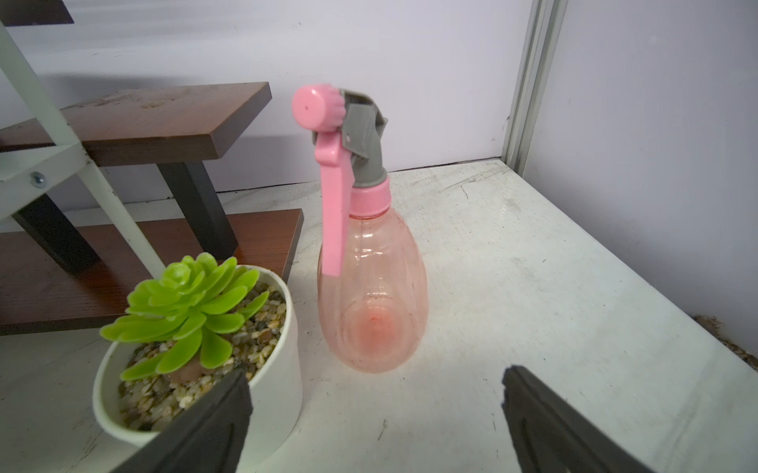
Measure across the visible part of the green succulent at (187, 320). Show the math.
Real size ≈ 4.8 cm
Edge pixels: (164, 271), (210, 368)
Apparent size = sqrt((210 - 164)^2 + (368 - 271)^2) = 107 px
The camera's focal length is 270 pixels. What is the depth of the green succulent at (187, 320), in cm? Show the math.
Depth = focal length * real size / apparent size = 270 * 4.8 / 107 = 12.1 cm
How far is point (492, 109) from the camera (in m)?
0.441
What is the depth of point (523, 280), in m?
0.268
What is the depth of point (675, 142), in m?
0.253
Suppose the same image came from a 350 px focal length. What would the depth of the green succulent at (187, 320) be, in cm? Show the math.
Depth = focal length * real size / apparent size = 350 * 4.8 / 107 = 15.7 cm
